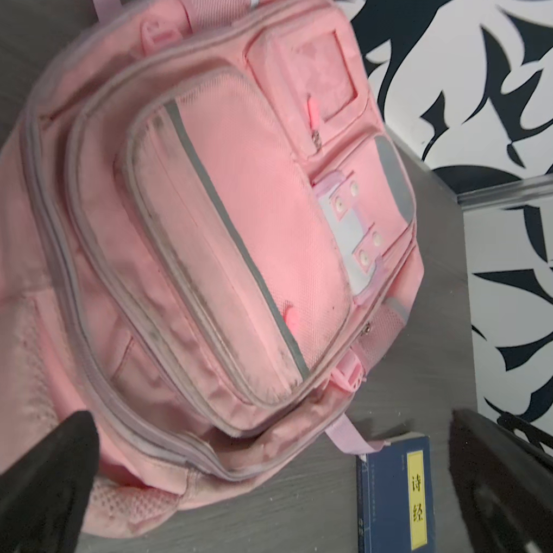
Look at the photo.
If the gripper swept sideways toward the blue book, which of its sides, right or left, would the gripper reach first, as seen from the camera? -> left
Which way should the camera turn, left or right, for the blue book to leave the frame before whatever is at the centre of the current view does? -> left
